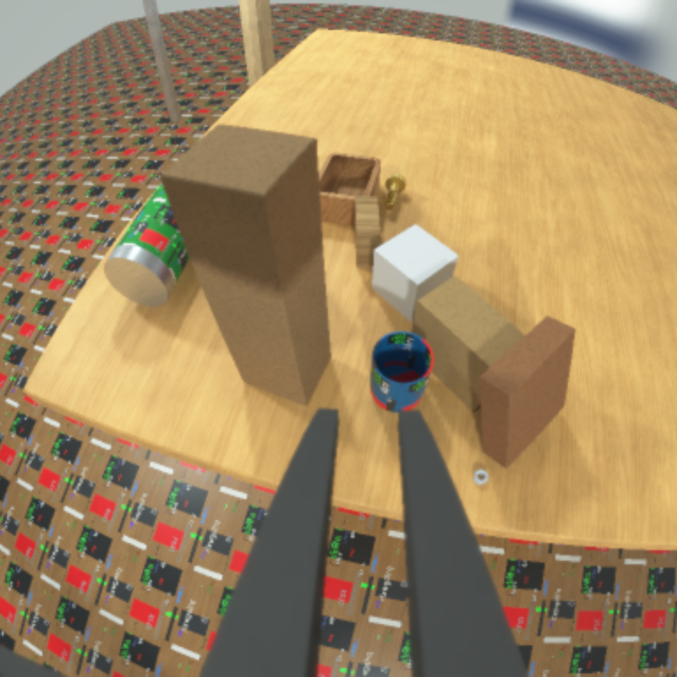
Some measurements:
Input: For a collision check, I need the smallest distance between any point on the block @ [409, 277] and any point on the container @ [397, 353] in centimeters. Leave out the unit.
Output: 4
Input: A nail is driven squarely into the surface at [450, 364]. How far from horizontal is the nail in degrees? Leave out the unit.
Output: 0
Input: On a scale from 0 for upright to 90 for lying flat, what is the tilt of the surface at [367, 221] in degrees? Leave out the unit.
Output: 90
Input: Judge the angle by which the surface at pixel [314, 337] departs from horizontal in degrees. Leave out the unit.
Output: 90
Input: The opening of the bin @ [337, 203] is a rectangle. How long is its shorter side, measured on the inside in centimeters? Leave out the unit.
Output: 5
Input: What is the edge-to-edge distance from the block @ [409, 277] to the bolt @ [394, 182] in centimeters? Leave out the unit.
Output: 7
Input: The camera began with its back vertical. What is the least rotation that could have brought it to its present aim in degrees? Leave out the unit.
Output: 57
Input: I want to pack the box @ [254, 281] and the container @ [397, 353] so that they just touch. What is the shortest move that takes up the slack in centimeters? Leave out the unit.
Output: 4
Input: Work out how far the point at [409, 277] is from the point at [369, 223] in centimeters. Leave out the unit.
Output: 8
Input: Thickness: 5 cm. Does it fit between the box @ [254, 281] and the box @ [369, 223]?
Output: yep
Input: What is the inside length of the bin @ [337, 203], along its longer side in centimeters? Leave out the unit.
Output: 7
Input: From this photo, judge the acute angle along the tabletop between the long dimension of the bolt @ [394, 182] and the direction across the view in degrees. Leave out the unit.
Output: 75
